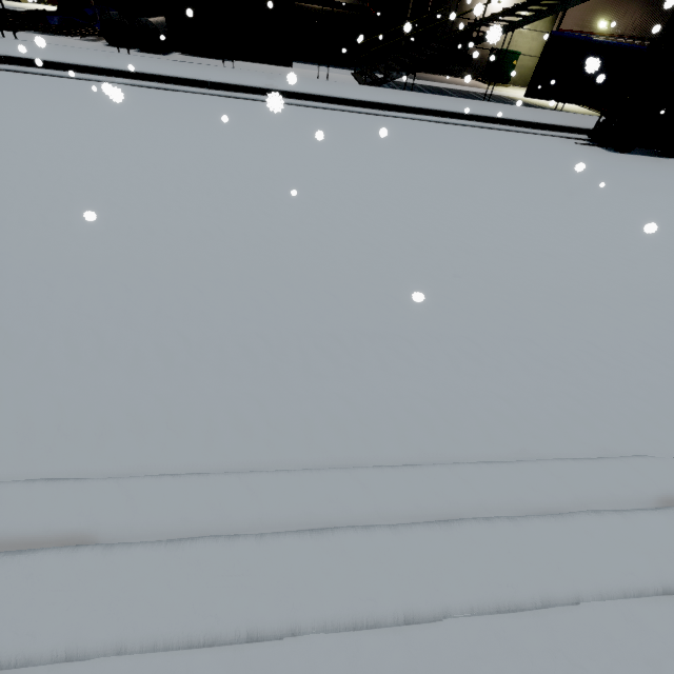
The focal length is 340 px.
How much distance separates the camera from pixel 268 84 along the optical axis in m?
9.66

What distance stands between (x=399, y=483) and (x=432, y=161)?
711cm

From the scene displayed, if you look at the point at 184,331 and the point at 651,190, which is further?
the point at 651,190

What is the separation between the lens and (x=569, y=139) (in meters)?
10.7

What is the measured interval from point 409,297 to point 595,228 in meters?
4.32

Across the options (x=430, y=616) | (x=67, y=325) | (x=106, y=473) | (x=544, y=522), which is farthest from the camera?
(x=67, y=325)

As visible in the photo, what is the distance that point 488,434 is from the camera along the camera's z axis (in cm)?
244

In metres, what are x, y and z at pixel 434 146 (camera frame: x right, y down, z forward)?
(2.34, -4.57, 8.09)

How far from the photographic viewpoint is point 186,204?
4.44 meters

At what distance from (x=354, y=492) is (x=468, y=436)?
967mm

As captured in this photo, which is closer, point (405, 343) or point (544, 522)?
point (544, 522)

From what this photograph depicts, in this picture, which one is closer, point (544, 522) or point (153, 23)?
point (544, 522)

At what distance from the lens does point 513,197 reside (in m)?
6.16

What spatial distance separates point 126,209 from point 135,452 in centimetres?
340

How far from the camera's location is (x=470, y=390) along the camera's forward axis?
8.92 ft

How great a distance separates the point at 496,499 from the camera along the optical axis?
2.02m

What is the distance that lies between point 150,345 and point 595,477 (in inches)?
130

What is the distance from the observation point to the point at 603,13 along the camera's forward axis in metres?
15.4

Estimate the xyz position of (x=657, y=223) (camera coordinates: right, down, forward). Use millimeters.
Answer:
(5806, -2050, 6102)

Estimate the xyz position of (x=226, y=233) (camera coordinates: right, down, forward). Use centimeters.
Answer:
(-132, -124, 404)

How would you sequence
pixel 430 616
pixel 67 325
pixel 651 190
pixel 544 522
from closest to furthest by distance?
pixel 430 616
pixel 544 522
pixel 67 325
pixel 651 190

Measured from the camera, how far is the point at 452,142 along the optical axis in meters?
8.61

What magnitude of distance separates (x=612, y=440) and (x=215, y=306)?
3392 mm
